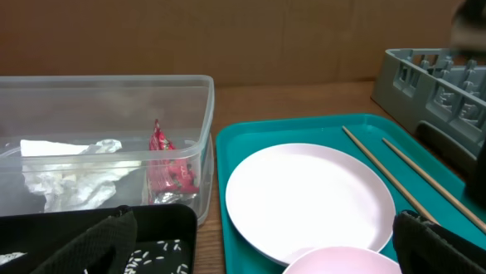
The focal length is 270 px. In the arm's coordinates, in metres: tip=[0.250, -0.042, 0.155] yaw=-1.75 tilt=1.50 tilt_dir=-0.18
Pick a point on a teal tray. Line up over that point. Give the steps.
Teal tray: at (245, 137)
Where the gripper would land: below the picture
Offset right in the picture ≈ -0.024 m
Offset up in the picture ≈ 0.296 m
Picture right, in the arm's axes = (cos(yaw), sin(yaw)) = (cos(-1.75), sin(-1.75)) = (-0.178, -0.984)
Picture up, in the arm's axes = (-sin(yaw), cos(yaw)) = (0.984, -0.178)
Move = offset right × picture right + offset up × picture up = -0.024 × (-0.178, -0.984) + 0.296 × (0.984, -0.178) = (0.296, -0.029) m
Target = tip + move = (0.250, -0.042) + (0.296, -0.029) = (0.546, -0.071) m
Distance to move = √(0.296² + (-0.029)²) = 0.297 m
Already lined up (within 0.02 m)? 0.297 ≥ 0.02, so no
